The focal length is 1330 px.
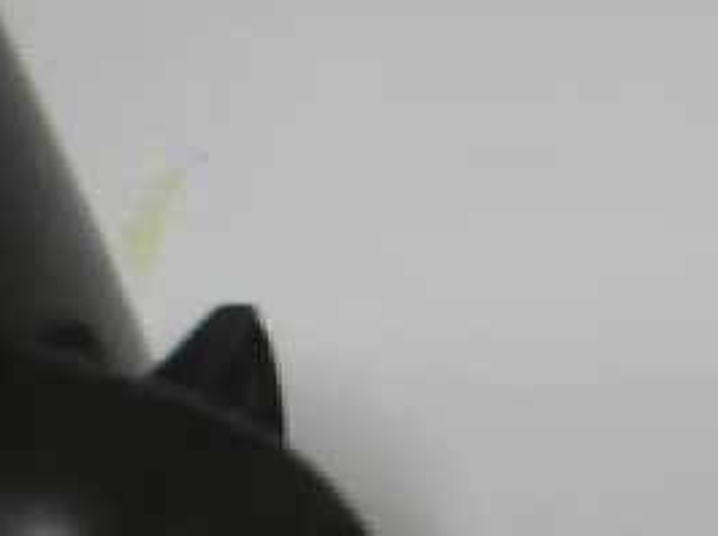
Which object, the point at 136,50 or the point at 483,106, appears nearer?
the point at 483,106

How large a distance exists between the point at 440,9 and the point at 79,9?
0.201 feet

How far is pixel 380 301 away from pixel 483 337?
0.049ft

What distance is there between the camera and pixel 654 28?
0.214 metres

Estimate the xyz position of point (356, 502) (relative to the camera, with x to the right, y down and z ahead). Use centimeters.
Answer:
(0.0, 2.6, 15.5)

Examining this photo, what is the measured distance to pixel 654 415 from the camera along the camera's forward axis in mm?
158

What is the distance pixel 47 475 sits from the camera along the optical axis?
68 millimetres

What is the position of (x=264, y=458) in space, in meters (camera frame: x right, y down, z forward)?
(-0.005, 0.010, 0.072)

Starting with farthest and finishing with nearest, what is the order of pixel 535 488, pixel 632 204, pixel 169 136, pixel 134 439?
pixel 169 136
pixel 632 204
pixel 535 488
pixel 134 439

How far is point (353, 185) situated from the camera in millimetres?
194

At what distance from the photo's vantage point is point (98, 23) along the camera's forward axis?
0.230 m

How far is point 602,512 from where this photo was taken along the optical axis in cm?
14.9

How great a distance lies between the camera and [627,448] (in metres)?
0.155

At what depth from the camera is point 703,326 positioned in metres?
0.167

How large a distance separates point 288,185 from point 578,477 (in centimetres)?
6.5

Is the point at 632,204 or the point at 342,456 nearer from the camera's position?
the point at 342,456

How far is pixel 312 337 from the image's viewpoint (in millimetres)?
173

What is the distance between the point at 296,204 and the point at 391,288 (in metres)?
0.022

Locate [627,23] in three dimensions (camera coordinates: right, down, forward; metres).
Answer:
(0.044, -0.041, 0.216)

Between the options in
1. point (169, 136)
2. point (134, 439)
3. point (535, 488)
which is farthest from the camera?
point (169, 136)

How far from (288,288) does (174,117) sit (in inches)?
1.69

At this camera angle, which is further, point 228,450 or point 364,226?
point 364,226

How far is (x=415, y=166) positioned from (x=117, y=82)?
5.3 centimetres
